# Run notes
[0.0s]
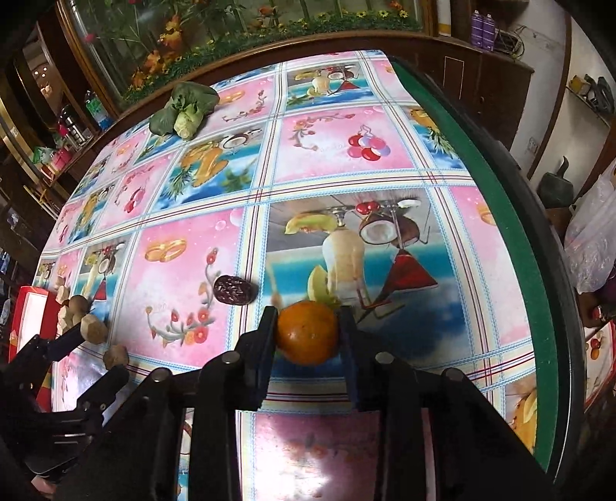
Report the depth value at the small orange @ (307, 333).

approximately 0.10 meters

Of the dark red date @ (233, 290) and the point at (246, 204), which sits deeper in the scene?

the point at (246, 204)

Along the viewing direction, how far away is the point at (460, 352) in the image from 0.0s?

approximately 0.10 meters

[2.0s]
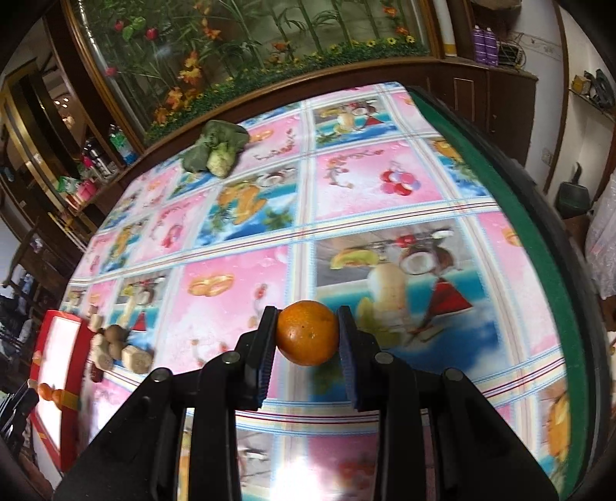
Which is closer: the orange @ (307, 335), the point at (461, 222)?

the orange @ (307, 335)

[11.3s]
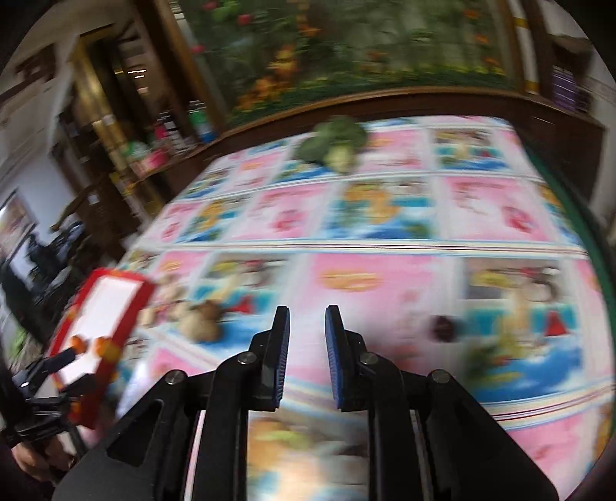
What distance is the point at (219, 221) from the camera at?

approximately 0.38 meters

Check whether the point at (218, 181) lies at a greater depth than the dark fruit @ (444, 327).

yes

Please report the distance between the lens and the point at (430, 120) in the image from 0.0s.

approximately 0.21 meters

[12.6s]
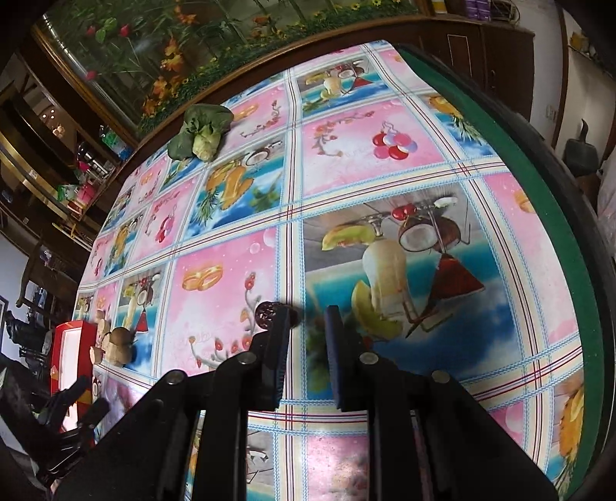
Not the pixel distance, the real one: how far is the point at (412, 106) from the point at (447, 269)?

approximately 0.19 meters

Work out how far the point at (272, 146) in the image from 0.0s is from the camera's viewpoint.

approximately 0.23 meters

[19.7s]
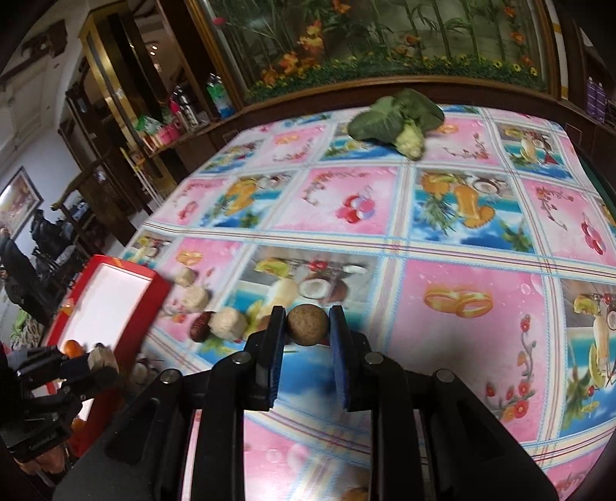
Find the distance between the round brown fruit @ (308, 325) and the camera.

approximately 0.10 meters

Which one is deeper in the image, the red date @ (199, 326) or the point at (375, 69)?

the point at (375, 69)

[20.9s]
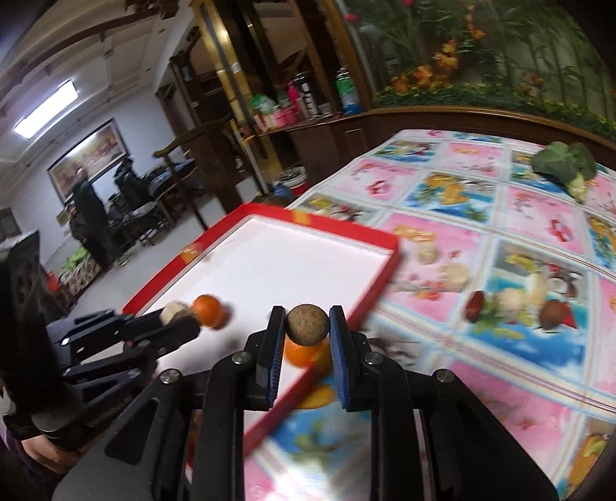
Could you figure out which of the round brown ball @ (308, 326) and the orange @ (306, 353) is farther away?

the orange

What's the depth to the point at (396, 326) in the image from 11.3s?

approximately 0.16 meters

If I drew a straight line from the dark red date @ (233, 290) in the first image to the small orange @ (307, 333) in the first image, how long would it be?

approximately 0.06 meters

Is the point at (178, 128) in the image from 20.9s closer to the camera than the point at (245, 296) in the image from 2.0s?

no

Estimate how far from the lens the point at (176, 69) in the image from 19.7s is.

approximately 1.26 meters

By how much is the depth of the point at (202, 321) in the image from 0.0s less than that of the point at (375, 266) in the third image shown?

0.06 meters

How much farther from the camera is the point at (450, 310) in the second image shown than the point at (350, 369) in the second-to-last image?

0.06 meters

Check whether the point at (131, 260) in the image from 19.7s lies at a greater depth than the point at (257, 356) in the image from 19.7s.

yes

